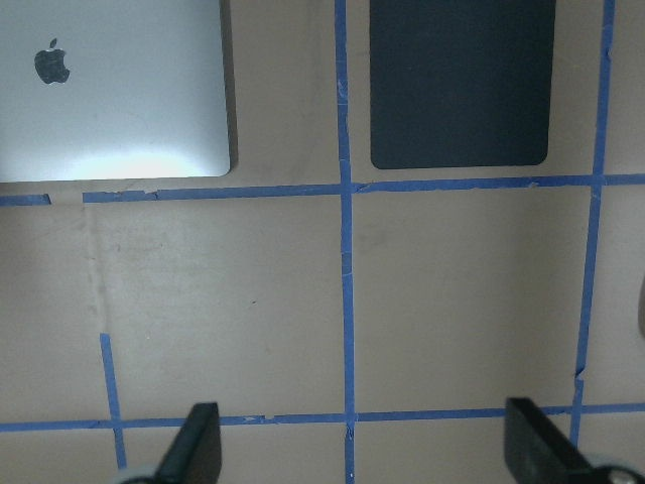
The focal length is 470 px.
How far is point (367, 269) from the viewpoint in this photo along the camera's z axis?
45.9 cm

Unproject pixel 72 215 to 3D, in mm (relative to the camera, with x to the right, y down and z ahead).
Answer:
(-246, -23, 445)

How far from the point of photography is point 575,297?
1.527 ft

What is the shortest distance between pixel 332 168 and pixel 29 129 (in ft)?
0.915

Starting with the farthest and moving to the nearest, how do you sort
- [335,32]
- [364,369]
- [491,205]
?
[364,369], [491,205], [335,32]

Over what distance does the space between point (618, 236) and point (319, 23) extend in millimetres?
348

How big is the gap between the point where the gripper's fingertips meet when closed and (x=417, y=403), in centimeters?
35.8

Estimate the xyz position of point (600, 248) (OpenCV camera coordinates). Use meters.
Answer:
(0.266, 0.010, 0.455)

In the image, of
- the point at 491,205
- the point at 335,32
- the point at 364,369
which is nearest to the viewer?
the point at 335,32

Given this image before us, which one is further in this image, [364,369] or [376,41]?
[364,369]

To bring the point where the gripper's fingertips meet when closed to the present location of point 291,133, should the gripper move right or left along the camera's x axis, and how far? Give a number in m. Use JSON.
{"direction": "left", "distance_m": 0.045}

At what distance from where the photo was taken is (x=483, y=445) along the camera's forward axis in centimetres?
49.9

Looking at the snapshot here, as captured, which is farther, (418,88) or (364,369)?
(364,369)

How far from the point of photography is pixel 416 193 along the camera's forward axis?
443mm

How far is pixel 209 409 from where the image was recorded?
13.8 centimetres

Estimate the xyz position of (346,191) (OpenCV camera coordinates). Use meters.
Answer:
(0.017, -0.045, 0.442)

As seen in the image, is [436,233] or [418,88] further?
[436,233]

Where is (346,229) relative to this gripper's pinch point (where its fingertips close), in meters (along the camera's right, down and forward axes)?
(0.006, -0.069, 0.290)

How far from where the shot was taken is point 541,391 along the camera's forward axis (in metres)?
0.487

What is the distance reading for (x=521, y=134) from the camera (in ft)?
1.417

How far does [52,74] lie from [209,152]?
0.153 metres

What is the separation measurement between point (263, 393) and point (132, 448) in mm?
156

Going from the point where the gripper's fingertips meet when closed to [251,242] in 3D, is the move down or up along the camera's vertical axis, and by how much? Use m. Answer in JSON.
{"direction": "up", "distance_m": 0.056}

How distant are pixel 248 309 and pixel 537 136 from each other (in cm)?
32.2

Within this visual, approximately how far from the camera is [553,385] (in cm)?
48.5

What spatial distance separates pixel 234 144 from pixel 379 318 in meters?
0.220

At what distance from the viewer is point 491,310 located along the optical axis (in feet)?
1.535
